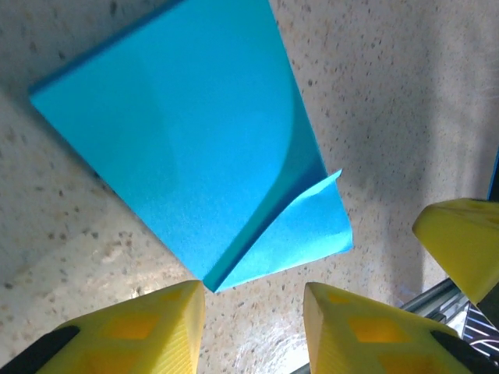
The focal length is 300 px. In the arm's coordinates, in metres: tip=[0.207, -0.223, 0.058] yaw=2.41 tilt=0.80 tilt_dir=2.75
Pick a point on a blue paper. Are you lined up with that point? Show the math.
Blue paper: at (184, 111)
Spot straight below the gripper: (182, 253)
Error right in the image ≈ 0.003 m
Error up in the image ≈ 0.056 m
Image right, in the arm's axes = (cos(yaw), sin(yaw)) = (cos(2.41), sin(2.41)) = (-0.744, 0.668)
Image up, in the arm's axes = (-sin(yaw), cos(yaw)) = (-0.668, -0.744)
Move = error right × image right + error up × image up = 0.003 × (-0.744, 0.668) + 0.056 × (-0.668, -0.744) = (-0.040, -0.040) m
Target = tip + move = (0.207, -0.223) + (-0.040, -0.040) = (0.167, -0.263) m
Length of the move = √((-0.040)² + (-0.040)²) = 0.057 m
Lined up (within 0.02 m)? 0.057 ≥ 0.02, so no
